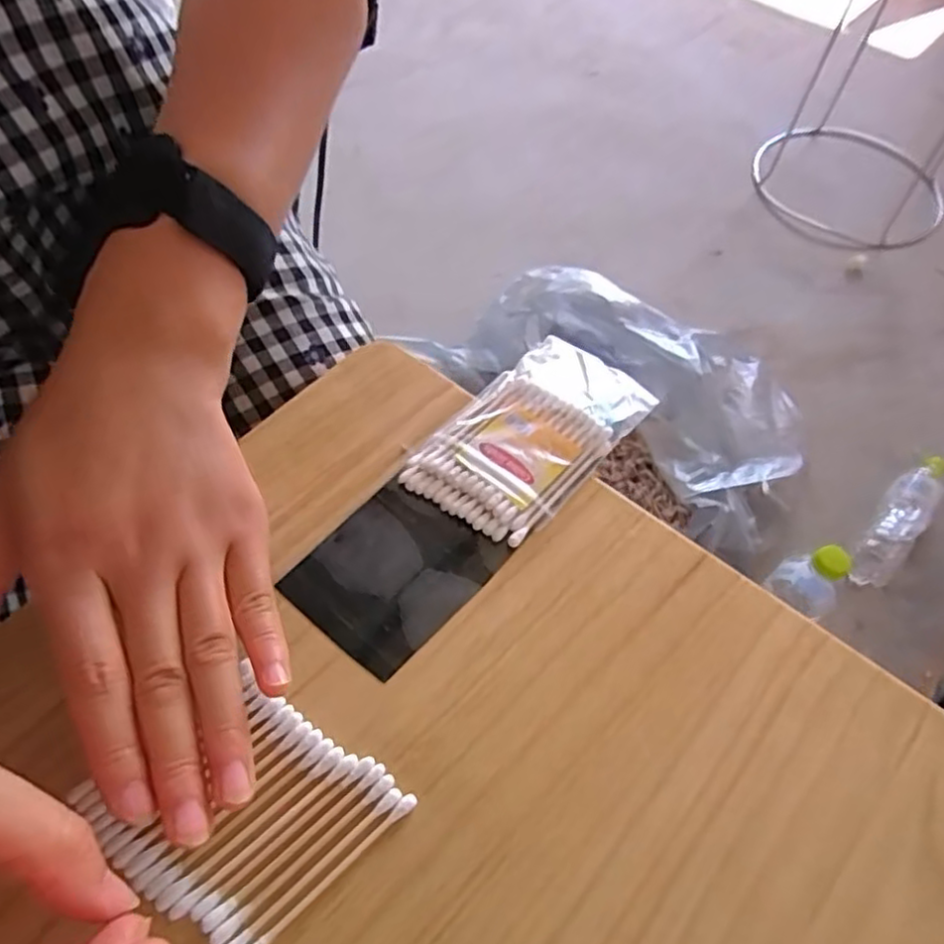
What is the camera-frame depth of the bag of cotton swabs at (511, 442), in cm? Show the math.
Opposite edges: (601, 361), (449, 515)
Actual size across the view ≈ 9.7 cm
Apparent size = sqrt((601 - 449)^2 + (515 - 361)^2) = 216 px
Focal length ≈ 690 px
Distance = focal length * actual size / apparent size = 690 * 9.7 / 216 = 31.0 cm
